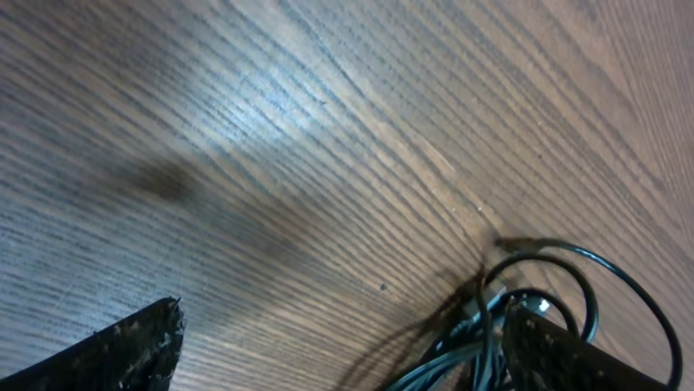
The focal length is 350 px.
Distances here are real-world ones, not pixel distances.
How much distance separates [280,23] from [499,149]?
128 millimetres

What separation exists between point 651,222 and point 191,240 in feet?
1.158

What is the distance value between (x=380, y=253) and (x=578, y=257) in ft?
0.581

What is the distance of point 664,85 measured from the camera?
24.1 cm

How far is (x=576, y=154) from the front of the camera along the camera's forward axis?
0.220 m

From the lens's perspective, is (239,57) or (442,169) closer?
(239,57)

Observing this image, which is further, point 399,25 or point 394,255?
point 394,255

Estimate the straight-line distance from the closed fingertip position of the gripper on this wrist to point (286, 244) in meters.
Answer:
0.061

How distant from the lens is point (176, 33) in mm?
110

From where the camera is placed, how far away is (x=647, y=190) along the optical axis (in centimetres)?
27.5

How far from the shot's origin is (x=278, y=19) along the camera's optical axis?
12.2 cm

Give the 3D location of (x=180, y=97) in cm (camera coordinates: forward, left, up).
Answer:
(11.6, 5.5, 3.3)

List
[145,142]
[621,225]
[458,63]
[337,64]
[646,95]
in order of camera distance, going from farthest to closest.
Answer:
[621,225]
[646,95]
[458,63]
[337,64]
[145,142]

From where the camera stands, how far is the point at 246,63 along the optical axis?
12.2 centimetres

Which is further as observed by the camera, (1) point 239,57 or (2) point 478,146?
(2) point 478,146

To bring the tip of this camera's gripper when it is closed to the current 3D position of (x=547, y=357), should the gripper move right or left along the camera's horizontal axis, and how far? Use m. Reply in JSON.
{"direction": "right", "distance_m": 0.045}

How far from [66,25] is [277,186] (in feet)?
0.260

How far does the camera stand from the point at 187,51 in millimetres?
113

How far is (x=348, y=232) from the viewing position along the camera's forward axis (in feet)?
0.529

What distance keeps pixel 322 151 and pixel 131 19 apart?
0.075 metres

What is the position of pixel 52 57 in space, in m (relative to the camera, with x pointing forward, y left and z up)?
(0.099, 0.084, 0.039)

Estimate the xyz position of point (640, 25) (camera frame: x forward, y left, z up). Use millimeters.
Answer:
(210, -176, 103)

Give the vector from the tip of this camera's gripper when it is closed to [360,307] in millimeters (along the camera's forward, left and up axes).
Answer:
(82, -7, -23)

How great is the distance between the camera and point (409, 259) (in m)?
0.182

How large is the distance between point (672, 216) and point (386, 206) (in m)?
0.306

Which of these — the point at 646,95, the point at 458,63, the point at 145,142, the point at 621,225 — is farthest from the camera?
the point at 621,225

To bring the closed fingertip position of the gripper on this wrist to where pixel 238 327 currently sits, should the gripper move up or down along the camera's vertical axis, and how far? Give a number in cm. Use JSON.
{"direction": "down", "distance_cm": 2.3}
